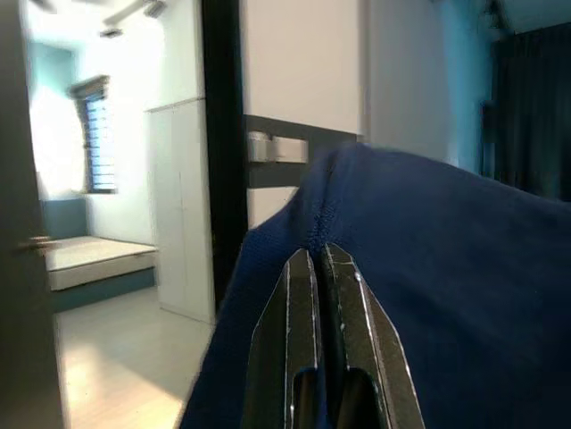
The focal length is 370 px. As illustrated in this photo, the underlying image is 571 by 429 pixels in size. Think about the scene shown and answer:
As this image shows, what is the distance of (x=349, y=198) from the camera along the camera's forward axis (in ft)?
0.410

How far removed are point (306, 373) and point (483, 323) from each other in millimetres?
73

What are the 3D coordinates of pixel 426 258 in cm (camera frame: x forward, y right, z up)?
(12.2, 4.7, -1.6)

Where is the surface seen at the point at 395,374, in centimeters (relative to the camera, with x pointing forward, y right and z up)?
(6.2, 1.9, -2.8)

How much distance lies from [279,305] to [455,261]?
78 millimetres

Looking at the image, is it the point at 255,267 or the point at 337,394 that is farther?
the point at 255,267

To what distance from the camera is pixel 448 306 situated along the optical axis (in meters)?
0.110

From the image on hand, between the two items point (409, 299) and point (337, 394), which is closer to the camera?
point (337, 394)

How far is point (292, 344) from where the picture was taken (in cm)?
6.6

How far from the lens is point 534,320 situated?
11.2 centimetres

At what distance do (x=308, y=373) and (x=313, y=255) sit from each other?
4.1cm

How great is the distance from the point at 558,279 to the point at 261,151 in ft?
3.045

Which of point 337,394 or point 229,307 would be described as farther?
point 229,307

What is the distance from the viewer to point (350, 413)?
0.063 m

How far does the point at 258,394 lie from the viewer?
2.43 inches

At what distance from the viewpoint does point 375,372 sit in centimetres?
6.2

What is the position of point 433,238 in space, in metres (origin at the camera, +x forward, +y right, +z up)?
(0.130, 0.053, -0.009)

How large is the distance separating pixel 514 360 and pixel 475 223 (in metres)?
0.054

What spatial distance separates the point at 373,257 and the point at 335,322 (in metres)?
0.046

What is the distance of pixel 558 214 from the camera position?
0.461ft

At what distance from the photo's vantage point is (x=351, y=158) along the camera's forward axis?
0.461ft
